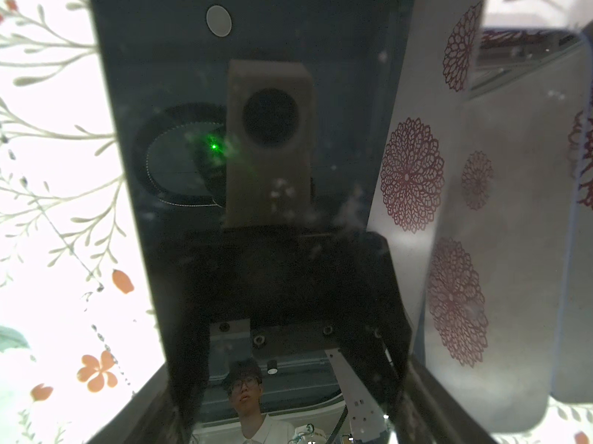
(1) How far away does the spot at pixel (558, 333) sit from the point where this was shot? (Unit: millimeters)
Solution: I'd estimate 111 mm.
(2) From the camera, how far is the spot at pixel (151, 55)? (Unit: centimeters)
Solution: The depth is 8.8 cm.
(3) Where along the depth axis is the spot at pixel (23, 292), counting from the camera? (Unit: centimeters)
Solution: About 9.5 cm.
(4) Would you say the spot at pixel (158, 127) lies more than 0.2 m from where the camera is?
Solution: no
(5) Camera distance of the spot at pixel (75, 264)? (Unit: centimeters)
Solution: Around 9.5 cm.
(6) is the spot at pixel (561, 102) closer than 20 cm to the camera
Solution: yes
